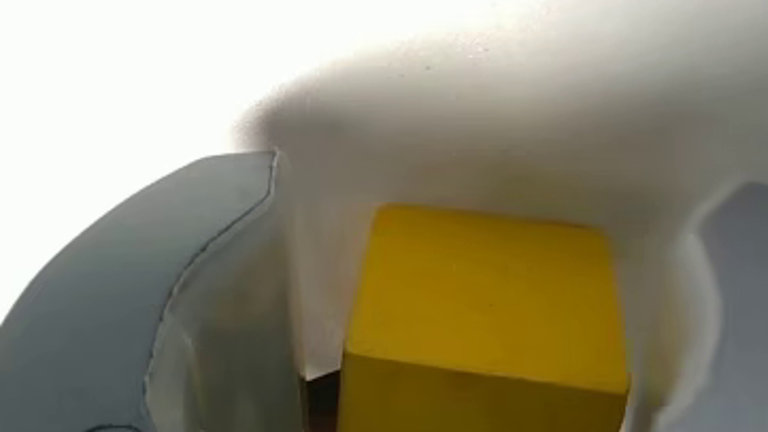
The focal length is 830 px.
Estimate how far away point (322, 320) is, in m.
0.169
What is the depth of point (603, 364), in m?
0.116
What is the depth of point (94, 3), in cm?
14.0
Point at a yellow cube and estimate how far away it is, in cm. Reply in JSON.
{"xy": [481, 343], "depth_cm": 11.9}
